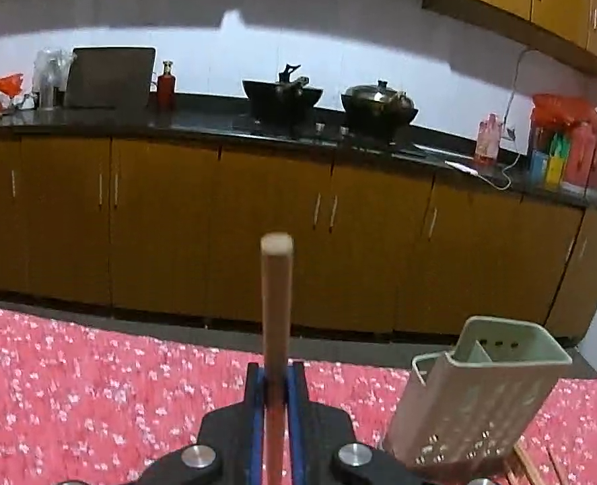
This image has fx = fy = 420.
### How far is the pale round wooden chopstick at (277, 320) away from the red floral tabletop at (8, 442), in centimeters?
Straight line: 33.2 cm.

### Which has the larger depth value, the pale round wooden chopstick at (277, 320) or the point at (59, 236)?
The point at (59, 236).

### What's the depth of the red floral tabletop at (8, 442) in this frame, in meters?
0.263 m from the camera.

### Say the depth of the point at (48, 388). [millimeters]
The camera is 338 mm from the point at (48, 388).

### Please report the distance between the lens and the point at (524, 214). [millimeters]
That's 1507 mm.

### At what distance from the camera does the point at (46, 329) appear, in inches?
The camera is 16.5 in from the point at (46, 329).

